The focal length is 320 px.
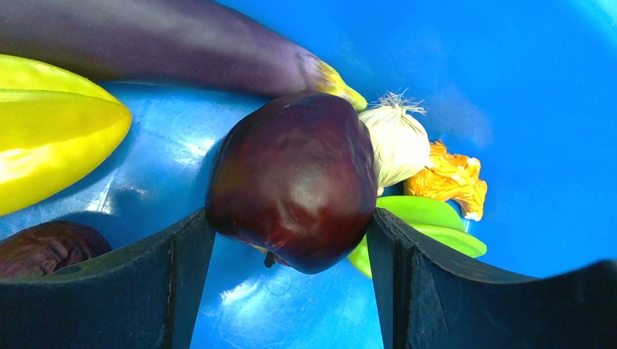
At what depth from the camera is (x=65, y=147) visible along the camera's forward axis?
0.115 m

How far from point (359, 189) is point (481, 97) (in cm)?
10.3

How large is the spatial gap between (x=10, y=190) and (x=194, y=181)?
2.94 inches

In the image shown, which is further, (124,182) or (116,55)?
(124,182)

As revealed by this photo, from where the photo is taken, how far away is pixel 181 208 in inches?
6.56

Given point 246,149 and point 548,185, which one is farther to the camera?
point 548,185

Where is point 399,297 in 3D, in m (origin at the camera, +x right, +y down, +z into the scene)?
(0.029, 0.038, 0.101)

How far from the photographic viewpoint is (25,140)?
106mm

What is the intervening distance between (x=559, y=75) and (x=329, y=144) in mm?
114

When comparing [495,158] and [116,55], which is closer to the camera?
[116,55]

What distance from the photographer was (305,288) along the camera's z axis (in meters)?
0.196

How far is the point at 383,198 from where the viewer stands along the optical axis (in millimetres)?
188

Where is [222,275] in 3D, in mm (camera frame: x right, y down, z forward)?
(-48, 54, 175)

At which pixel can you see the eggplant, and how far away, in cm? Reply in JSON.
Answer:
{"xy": [182, 43], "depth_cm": 13.0}

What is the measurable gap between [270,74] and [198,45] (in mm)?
36

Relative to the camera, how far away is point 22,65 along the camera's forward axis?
0.362 feet

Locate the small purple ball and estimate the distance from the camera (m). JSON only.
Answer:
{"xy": [294, 177], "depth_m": 0.113}

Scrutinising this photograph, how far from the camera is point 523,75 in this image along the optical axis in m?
0.149

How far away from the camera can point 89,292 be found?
2.38 inches
